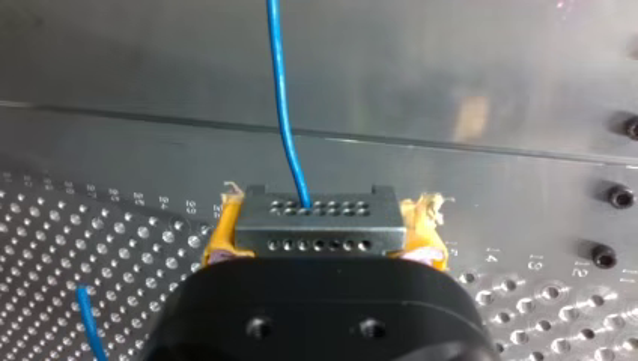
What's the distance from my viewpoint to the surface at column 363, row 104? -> 22.5 cm or so.
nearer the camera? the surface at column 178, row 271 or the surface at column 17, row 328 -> It looks like the surface at column 178, row 271 is nearer.
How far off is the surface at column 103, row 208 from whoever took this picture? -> It's about 31.6 cm away.
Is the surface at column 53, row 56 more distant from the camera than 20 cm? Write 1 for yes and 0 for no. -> 1
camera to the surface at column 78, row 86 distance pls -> 28.7 cm, roughly.
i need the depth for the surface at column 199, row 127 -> 26.5 cm.
